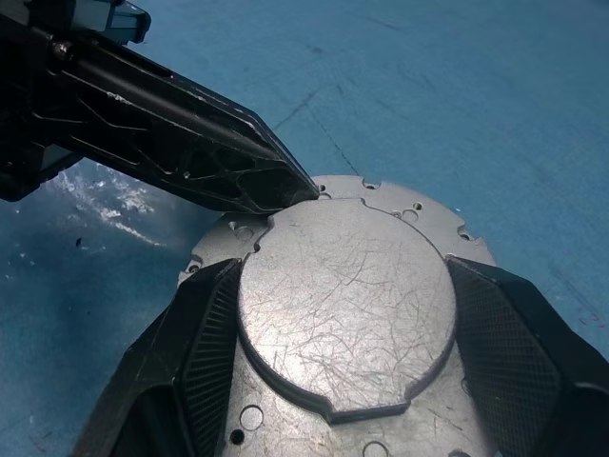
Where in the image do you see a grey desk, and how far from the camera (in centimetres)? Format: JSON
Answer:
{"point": null, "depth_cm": null}
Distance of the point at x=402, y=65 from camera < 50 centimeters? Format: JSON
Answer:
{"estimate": true}
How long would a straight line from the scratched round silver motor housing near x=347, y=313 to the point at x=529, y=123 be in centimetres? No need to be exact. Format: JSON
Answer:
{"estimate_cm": 20}
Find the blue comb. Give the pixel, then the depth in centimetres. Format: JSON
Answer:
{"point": null, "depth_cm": null}
